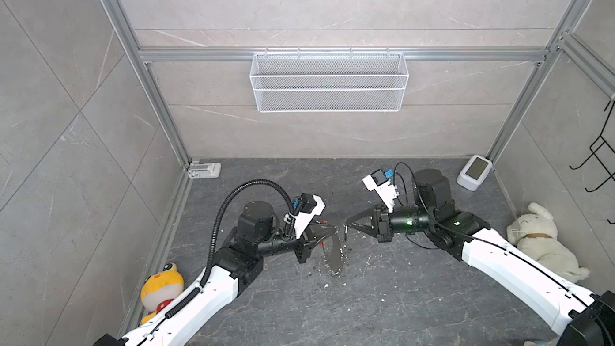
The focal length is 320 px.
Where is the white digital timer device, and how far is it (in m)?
(471, 176), 1.125 m
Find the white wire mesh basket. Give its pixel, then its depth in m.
(293, 85), 0.904 m
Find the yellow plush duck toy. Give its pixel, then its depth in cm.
(159, 288), 83.1 cm
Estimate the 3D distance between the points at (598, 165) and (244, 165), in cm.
105.6
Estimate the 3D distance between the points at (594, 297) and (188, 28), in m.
1.061
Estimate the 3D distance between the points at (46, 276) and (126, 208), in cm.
27.8
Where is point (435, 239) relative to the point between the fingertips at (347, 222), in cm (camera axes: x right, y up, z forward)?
15.6, -1.6, -12.5
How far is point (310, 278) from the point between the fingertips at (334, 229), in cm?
26.1
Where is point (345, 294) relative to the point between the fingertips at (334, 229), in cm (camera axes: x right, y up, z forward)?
3.7, -20.3, 16.1
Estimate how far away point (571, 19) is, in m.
0.857
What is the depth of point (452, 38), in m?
0.920
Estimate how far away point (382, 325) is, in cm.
84.6
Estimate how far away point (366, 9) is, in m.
0.862
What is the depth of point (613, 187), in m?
0.744
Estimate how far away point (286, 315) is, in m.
0.860
